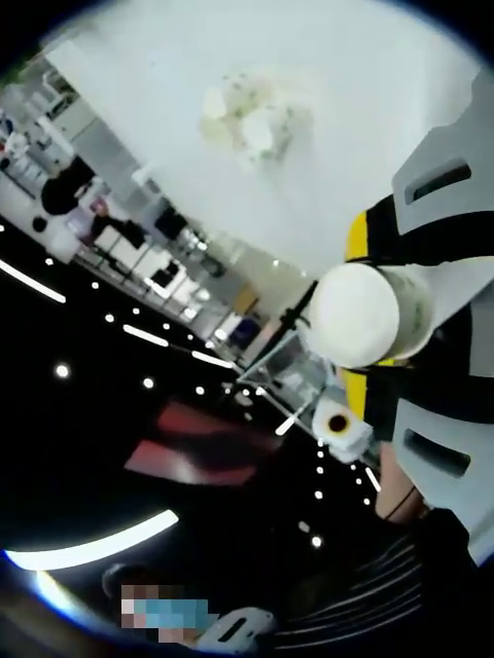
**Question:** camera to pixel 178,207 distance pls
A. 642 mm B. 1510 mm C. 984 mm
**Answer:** C. 984 mm

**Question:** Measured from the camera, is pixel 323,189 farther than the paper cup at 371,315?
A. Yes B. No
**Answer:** A. Yes

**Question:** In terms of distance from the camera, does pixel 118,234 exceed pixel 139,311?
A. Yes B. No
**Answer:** B. No

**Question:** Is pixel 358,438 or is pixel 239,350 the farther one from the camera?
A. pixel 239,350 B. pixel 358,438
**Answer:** A. pixel 239,350

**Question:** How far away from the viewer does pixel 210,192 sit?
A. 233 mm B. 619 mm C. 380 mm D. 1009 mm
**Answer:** B. 619 mm

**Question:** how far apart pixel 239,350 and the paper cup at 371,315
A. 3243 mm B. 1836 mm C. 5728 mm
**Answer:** C. 5728 mm

